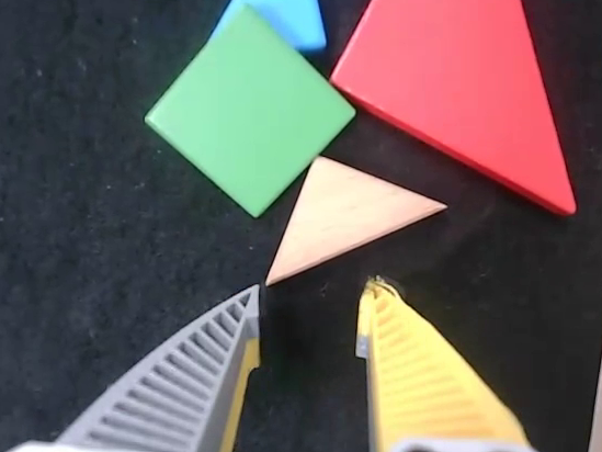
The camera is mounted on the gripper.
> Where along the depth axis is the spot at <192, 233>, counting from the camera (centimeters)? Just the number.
12.9
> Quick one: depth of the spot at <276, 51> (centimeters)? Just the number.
11.3
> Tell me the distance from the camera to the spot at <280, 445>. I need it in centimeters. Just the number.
13.2
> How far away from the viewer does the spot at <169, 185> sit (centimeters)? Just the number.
12.8
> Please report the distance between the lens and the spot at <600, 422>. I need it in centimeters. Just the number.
13.3
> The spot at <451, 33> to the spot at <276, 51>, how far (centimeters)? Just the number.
4.2
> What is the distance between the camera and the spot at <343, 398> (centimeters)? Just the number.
13.2
